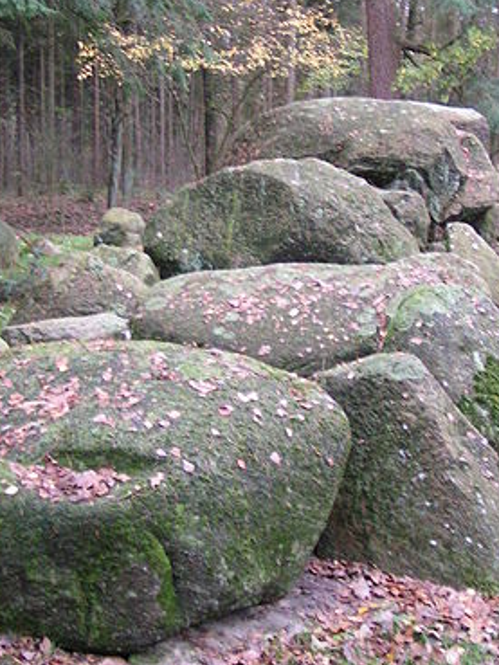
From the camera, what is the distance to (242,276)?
809cm

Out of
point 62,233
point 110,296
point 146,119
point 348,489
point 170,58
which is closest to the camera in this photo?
point 348,489

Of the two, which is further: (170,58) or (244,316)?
(170,58)

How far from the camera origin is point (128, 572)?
4.67 meters

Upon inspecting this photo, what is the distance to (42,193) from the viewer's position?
30413mm

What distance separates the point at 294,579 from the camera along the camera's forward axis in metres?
5.36

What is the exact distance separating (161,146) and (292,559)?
28.2m

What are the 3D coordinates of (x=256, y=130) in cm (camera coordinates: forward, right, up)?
(1343, 9, 261)

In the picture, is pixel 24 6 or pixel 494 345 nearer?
pixel 494 345

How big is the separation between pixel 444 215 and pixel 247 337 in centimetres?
674

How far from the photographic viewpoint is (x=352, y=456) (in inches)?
236

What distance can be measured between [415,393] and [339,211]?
470 centimetres

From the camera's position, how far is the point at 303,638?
5.14 metres

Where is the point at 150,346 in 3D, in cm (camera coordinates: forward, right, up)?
(572, -54, -8)

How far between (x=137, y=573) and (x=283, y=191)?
20.6 ft

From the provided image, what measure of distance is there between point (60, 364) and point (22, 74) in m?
26.2

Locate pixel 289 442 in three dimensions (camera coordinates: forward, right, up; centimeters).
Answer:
(525, 20, -54)

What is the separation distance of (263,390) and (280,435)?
1.04ft

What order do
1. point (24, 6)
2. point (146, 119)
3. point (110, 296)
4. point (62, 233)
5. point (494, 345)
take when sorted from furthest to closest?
point (146, 119) > point (62, 233) > point (24, 6) > point (110, 296) > point (494, 345)

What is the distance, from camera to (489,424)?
7.11 meters

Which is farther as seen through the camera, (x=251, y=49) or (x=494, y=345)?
(x=251, y=49)

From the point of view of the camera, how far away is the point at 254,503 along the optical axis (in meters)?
5.01

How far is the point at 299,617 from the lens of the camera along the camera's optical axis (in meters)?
5.33
